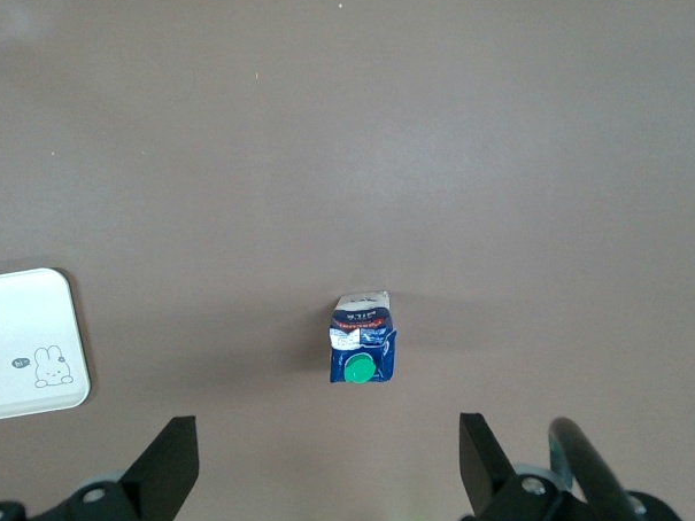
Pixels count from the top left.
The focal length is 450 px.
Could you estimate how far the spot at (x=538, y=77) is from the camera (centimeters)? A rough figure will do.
63 cm
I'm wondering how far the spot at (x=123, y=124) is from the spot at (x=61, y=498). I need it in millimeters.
596 mm
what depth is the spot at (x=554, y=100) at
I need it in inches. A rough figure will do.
25 in
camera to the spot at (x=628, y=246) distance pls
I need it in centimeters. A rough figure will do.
65 cm
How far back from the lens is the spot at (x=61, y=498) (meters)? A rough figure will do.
0.71 m
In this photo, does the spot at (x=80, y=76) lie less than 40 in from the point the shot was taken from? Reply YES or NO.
YES
